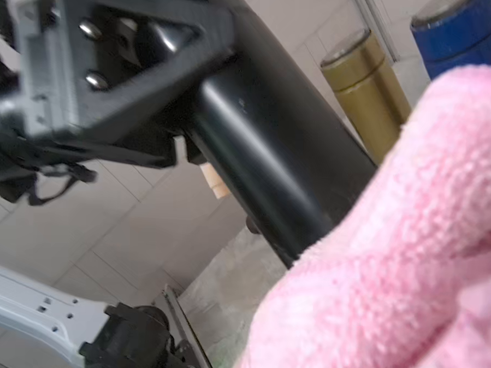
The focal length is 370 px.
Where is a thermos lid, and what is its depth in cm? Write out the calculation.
Pixel: (354, 57)
Edges: (324, 76), (378, 43)
Apparent size = sqrt((378 - 324)^2 + (76 - 43)^2) = 63 px
True size ≈ 6.1 cm
Distance from the camera = focal length * true size / apparent size = 370 * 6.1 / 63 = 35.8 cm
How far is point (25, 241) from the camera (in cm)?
66.5
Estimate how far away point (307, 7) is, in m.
0.828
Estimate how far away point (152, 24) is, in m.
0.165
